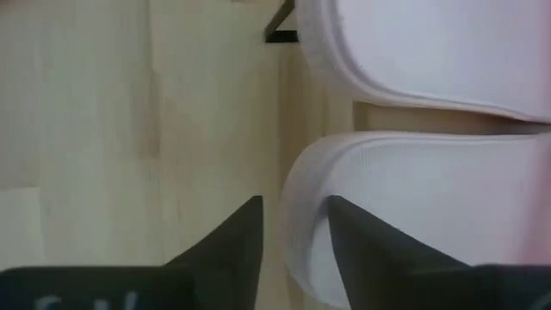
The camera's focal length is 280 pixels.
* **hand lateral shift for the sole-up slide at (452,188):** 7.8 centimetres to the right
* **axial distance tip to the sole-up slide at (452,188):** 3.0 centimetres
